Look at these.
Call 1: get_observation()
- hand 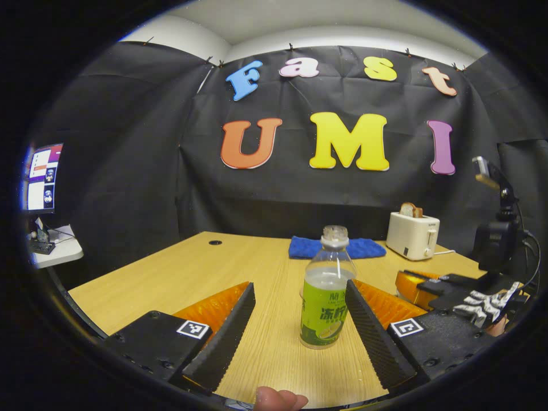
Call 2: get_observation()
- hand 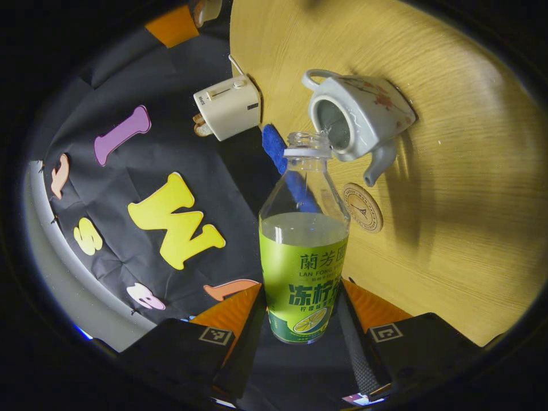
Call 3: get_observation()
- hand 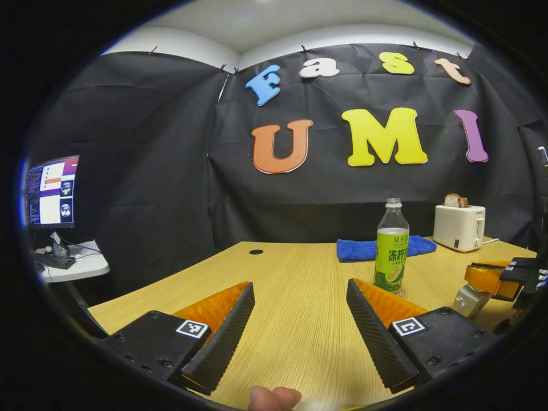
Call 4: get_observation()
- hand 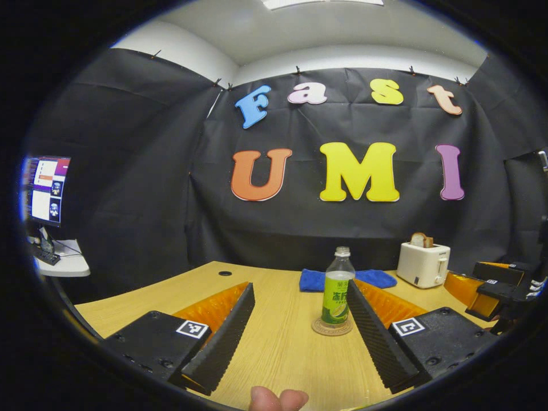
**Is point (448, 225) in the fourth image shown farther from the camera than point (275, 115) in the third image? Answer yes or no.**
No.

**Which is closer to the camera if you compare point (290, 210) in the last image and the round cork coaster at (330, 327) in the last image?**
The round cork coaster at (330, 327) in the last image.

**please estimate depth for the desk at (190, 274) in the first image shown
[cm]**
38.7 cm.

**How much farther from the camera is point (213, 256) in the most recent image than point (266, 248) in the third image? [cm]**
19.3 cm.

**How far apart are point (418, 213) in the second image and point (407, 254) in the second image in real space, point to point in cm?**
10.0 cm.

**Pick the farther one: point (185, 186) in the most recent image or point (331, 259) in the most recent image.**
Point (185, 186) in the most recent image.

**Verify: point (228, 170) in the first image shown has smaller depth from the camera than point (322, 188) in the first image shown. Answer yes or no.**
No.

